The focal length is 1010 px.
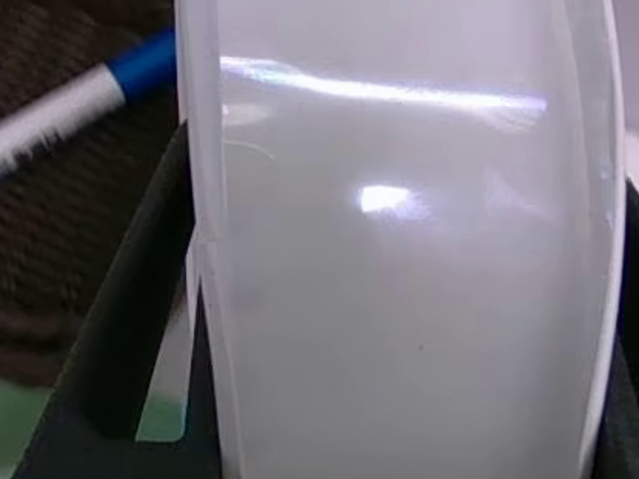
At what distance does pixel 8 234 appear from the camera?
1.222 feet

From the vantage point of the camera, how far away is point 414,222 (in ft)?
0.286

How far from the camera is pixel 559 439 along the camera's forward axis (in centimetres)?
9.3

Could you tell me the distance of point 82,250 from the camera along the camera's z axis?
0.371 m

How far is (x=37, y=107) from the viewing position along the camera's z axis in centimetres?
37.9

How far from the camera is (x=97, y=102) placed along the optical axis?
38.7 centimetres

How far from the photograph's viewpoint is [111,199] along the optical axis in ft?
1.257

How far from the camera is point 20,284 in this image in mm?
363
